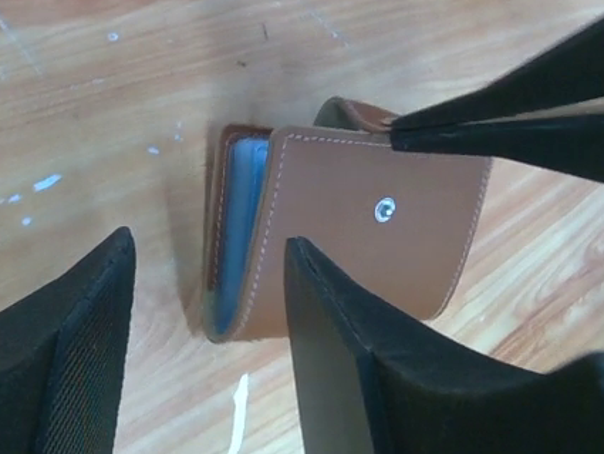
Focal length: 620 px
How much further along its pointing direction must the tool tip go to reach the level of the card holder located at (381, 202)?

Something like 0.042 metres.

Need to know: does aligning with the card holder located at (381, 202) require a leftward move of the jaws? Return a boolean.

false

